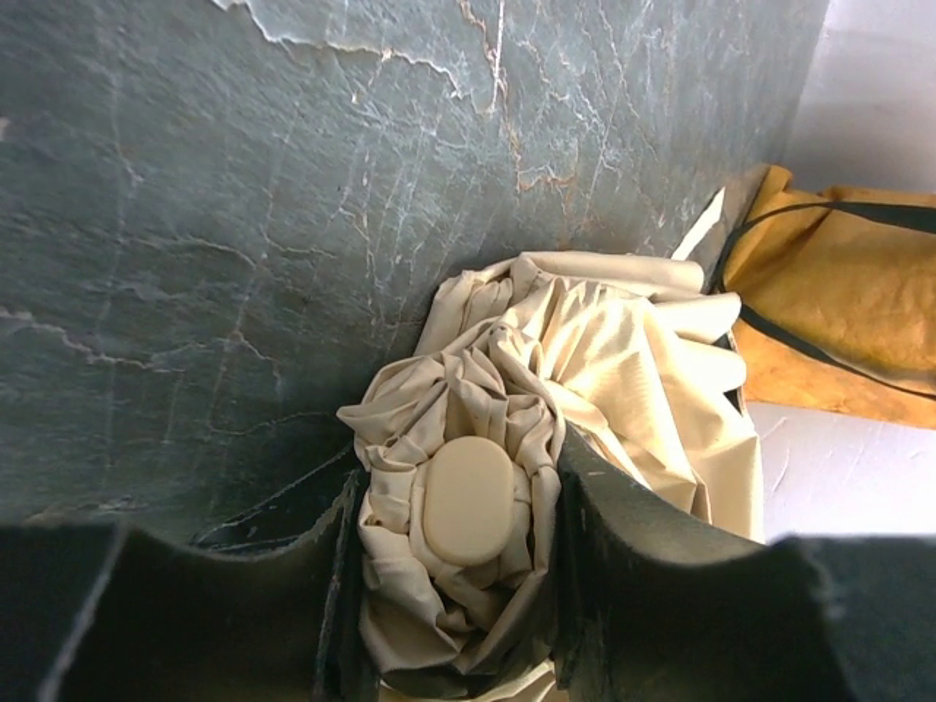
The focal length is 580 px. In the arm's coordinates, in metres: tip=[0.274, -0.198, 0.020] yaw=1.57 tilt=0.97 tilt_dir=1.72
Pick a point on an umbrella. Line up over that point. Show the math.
Umbrella: at (614, 351)
Spot straight below the gripper: (413, 398)
Offset right in the picture ≈ 0.031 m
Offset up in the picture ≈ 0.017 m
Picture right, in the arm's axes = (cos(yaw), sin(yaw)) = (cos(1.57), sin(1.57)) = (0.001, 1.000)
Picture up, in the arm's axes = (-sin(yaw), cos(yaw)) = (-1.000, 0.001)
Move = offset right × picture right + offset up × picture up = 0.031 × (0.001, 1.000) + 0.017 × (-1.000, 0.001) = (-0.017, 0.031) m
Target = tip + move = (0.274, -0.198) + (-0.017, 0.031) = (0.257, -0.167) m
Distance to move = √((-0.017)² + 0.031²) = 0.035 m
Lined up before moving (within 0.02 m)? 0.035 ≥ 0.02, so no
